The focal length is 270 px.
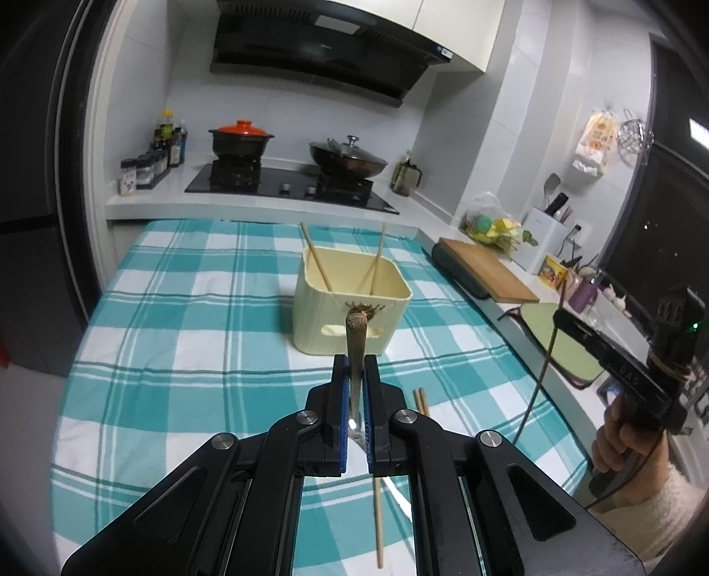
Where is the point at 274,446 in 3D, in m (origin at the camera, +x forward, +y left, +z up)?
(0.061, 0.020, -0.040)

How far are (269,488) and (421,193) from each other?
1.362 metres

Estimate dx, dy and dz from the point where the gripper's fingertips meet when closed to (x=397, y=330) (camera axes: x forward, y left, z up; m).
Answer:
(0.389, -0.087, -0.036)

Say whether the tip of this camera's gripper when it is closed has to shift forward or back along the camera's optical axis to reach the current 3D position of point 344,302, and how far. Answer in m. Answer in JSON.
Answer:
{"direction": "forward", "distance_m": 0.234}

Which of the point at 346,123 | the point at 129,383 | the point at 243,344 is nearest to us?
the point at 129,383

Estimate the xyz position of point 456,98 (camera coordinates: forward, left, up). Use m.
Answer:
(0.955, -0.478, 0.898)

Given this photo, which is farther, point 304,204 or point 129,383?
point 304,204

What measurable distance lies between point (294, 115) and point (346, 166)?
448mm

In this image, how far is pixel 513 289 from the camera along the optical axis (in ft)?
2.192

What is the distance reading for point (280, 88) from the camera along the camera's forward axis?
0.929 m

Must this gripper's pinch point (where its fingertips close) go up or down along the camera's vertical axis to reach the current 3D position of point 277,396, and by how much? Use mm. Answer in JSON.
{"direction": "down", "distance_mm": 103}

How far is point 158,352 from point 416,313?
1.634 feet

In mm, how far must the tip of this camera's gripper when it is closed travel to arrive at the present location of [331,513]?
229

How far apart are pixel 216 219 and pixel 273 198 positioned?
19.1cm

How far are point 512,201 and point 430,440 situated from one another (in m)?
1.186

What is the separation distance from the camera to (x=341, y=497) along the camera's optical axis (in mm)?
247

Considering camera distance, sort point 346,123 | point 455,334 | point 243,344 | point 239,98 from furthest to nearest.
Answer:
point 346,123
point 239,98
point 455,334
point 243,344

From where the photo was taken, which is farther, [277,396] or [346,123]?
[346,123]

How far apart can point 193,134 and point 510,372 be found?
1429mm

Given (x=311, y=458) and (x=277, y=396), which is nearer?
(x=311, y=458)

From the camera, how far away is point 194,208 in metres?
0.634

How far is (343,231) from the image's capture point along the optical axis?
32.77 inches

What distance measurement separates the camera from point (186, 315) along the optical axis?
398 millimetres

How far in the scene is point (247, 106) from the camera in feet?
3.061

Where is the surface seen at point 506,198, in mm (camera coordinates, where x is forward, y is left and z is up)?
(988, -660, 407)

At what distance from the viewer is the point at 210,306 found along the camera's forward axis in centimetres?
43.2

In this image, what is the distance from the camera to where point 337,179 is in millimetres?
994
